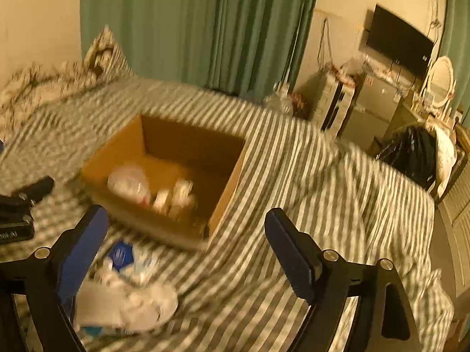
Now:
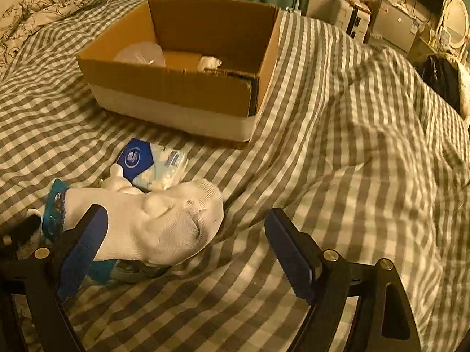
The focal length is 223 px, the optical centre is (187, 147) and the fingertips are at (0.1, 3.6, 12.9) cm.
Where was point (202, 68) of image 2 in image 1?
[174, 198]
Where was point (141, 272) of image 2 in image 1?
[122, 333]
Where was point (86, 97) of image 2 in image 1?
[84, 194]
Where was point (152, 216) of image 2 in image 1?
[131, 306]
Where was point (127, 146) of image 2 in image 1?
[115, 245]
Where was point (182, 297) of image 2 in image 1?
[148, 349]
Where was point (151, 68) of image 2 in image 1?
[136, 204]
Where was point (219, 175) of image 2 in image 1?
[180, 274]
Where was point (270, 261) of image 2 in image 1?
[202, 336]
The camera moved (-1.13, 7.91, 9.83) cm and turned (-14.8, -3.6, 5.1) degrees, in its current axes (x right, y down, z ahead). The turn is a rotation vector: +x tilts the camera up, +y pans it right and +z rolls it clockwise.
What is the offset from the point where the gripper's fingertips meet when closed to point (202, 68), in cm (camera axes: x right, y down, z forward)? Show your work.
Match in image 1: (174, 198)
Lens distortion: too large to triangulate
Estimated depth ≈ 26.3 cm
Right of the camera ≈ 1.9 cm
Down from the camera ≈ -9.8 cm
From the fingertips = (right, down, depth) − fingertips = (1.9, -9.8, 26.3) − (0.1, 3.6, 12.9) = (1.8, -13.4, 13.4) cm
Is that point where the fingertips would close? no
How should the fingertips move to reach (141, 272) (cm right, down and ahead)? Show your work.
Match in image 1: (122, 333)
Lens distortion: too large to triangulate
Estimated depth ≈ 17.5 cm
Right of the camera ≈ -4.1 cm
Down from the camera ≈ 11.3 cm
From the fingertips = (right, down, depth) − fingertips = (-4.1, 11.3, 17.5) − (0.1, 3.6, 12.9) = (-4.2, 7.7, 4.6) cm
Is that point where the fingertips would close? no
